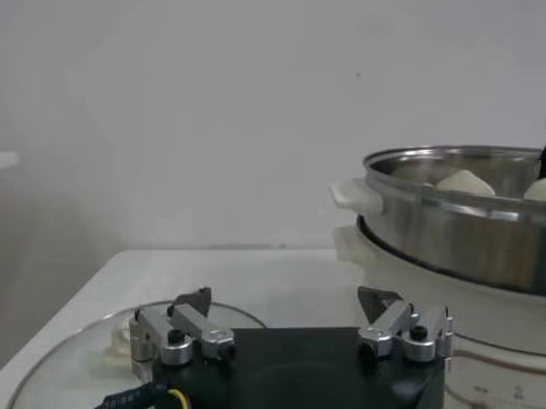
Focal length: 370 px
Compute the depth of pixel [108, 75] in camera coordinates. Round it.
From the viewpoint of this photo, pixel [108, 75] is 64 centimetres away.
Depth reading at pixel [326, 78]? Round it.
Pixel [326, 78] appears at a camera distance of 64 centimetres.
Depth to pixel [250, 392], please. Round it.
The image puts pixel [250, 392] at a depth of 13 centimetres.
Measure the straight-line distance from pixel [326, 78] to pixel [176, 141]. Round it.
Straight-line distance, pixel [326, 78] to pixel [176, 141]: 29 centimetres.
At what distance from the camera does pixel [71, 171] appear? Round it.
The depth of pixel [71, 171] is 69 centimetres.
Would you say pixel [434, 39] lies more than 140 centimetres from where the camera is? Write 1 for yes and 0 for no.
0
Need the camera-distance difference: pixel [176, 141] minus pixel [369, 175]. Round it.
With pixel [369, 175] set to zero depth, pixel [176, 141] sits at 30 centimetres.
